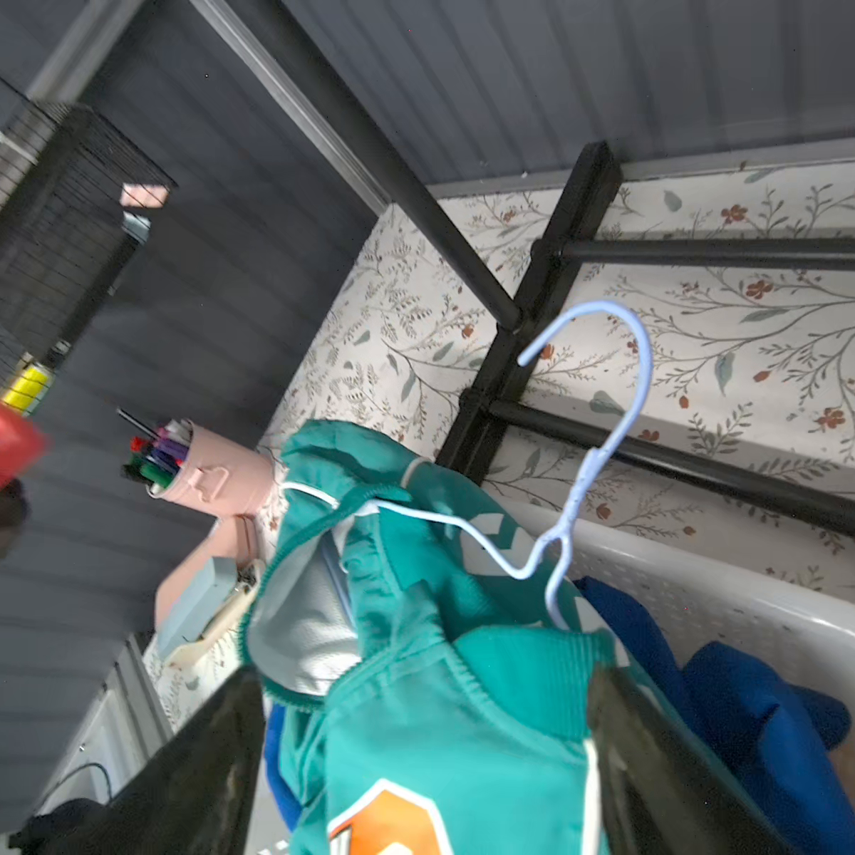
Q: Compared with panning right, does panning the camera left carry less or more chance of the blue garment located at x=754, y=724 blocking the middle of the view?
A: less
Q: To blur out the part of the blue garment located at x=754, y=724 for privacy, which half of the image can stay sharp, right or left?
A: left
